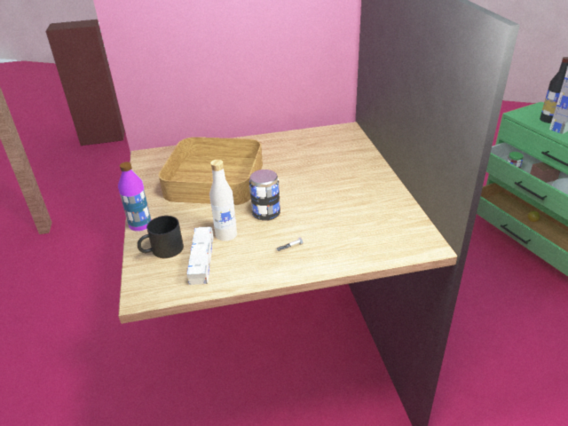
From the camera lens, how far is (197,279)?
1245 mm

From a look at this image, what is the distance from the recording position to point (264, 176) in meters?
1.413

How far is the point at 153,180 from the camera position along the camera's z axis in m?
1.662

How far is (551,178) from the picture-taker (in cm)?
242.0

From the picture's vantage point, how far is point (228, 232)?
1378 mm

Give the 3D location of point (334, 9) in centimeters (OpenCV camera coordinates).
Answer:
(17.3, -70.2, 174.7)

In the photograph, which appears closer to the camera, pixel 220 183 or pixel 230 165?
pixel 220 183

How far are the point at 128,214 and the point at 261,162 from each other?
48.3 cm

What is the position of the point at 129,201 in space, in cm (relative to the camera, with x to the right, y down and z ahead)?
(-42.2, -3.3, 138.2)

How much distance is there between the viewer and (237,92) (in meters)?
1.846

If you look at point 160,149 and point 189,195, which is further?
point 160,149

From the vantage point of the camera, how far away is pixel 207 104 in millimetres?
1848

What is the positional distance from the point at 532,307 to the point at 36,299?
232.0 cm

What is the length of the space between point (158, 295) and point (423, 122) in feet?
2.732

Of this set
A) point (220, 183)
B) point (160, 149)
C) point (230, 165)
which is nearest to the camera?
point (220, 183)

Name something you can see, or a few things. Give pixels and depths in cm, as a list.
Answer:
- jar (264, 194): 140.0 cm
- mug (163, 241): 130.8 cm
- box (201, 256): 128.4 cm
- bin (198, 169): 170.6 cm

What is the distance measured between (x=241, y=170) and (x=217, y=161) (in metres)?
0.404

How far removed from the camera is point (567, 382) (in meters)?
1.971
